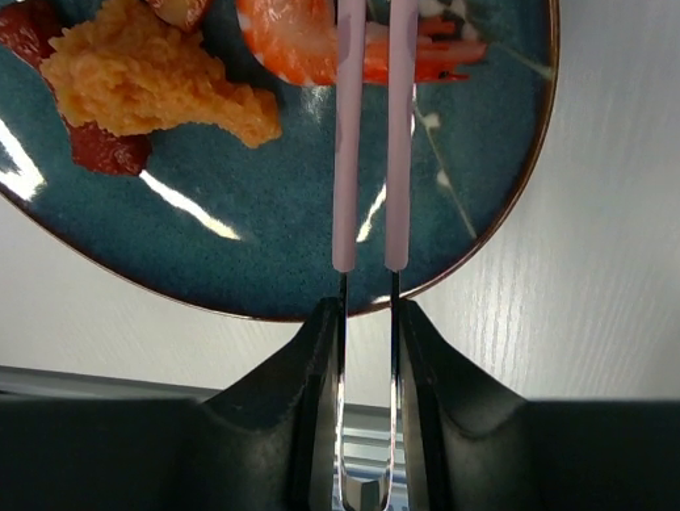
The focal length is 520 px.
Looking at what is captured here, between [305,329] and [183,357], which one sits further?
[183,357]

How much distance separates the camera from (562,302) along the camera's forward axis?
220 millimetres

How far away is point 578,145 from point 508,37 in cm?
5.8

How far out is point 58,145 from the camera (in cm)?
20.6

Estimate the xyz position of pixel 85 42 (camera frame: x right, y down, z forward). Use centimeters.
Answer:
(-7.4, -6.3, 15.4)

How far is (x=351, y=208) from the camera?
0.455 ft

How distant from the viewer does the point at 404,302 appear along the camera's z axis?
0.447ft

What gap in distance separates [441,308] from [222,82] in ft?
0.458

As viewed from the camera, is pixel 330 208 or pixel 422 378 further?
pixel 330 208

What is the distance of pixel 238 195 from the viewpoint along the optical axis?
209 mm

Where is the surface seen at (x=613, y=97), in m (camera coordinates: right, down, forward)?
(0.088, -0.050, 0.157)

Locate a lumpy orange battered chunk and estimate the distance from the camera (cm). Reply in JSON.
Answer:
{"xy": [147, 80], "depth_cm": 15.0}

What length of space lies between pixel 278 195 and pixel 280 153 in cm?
1.9

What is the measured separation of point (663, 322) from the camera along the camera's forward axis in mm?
214

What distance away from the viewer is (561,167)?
17.8 cm

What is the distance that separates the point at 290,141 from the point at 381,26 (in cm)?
5.7

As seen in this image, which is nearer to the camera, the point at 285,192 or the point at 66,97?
the point at 66,97

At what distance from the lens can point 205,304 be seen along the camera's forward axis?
23.2cm
